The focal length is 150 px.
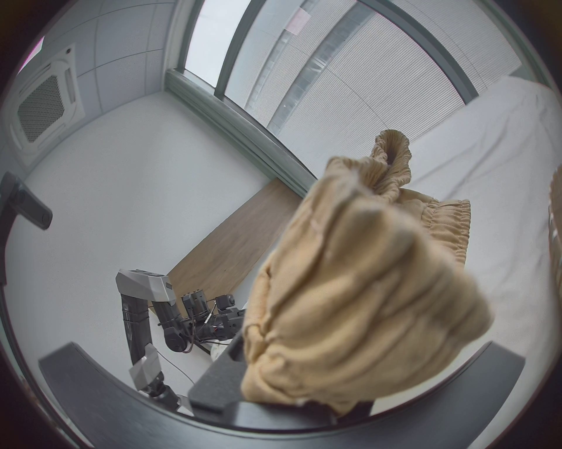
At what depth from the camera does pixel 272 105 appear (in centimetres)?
114.6

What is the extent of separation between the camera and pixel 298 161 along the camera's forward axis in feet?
4.379

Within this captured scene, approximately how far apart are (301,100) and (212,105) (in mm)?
900

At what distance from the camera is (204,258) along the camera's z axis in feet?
3.047

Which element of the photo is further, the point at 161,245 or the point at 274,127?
the point at 274,127

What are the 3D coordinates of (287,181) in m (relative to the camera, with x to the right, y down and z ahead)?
(0.066, -0.420, 1.440)

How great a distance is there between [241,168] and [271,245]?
82.9 cm

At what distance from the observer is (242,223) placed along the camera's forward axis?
1.148 m

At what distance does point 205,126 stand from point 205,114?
137 millimetres

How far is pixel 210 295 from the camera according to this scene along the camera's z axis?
2.790 ft

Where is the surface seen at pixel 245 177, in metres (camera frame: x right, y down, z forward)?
(-0.342, -0.460, 1.408)

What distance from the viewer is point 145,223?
85.1cm

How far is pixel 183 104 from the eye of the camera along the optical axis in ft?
4.226

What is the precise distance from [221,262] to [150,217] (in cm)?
62.7

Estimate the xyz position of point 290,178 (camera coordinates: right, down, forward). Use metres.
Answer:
(0.095, -0.439, 1.395)

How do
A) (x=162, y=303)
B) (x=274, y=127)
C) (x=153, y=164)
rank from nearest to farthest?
(x=162, y=303), (x=153, y=164), (x=274, y=127)

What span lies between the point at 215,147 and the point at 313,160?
982 millimetres

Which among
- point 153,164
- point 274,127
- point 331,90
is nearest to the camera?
point 331,90

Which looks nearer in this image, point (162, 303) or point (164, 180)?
point (162, 303)

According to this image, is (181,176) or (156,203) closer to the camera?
(156,203)

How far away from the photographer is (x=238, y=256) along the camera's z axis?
103.4 cm

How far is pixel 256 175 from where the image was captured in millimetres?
1487

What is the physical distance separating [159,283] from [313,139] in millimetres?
1367
